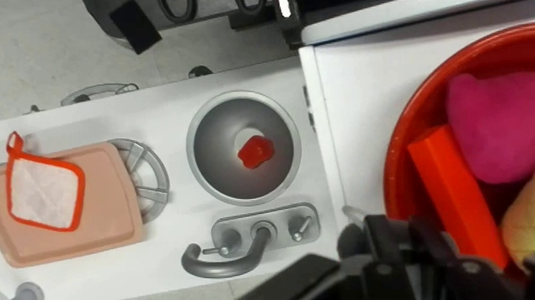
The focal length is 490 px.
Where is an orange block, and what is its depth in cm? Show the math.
Location: (449, 181)
Edge pixels: (438, 211), (480, 191)
Apparent size = √((480 - 438)² + (211 - 191)²) = 47 px
Real size ≈ 2.6 cm
Depth = focal length × real size / apparent size = 490 × 2.6 / 47 = 27.1 cm
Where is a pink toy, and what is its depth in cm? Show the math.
Location: (503, 109)
Edge pixels: (503, 75), (507, 182)
Apparent size = √((507 - 503)² + (182 - 75)²) = 107 px
Real size ≈ 5.7 cm
Depth = focal length × real size / apparent size = 490 × 5.7 / 107 = 26.1 cm
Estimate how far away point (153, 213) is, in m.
0.71
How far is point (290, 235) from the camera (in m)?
0.68
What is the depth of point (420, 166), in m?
0.26
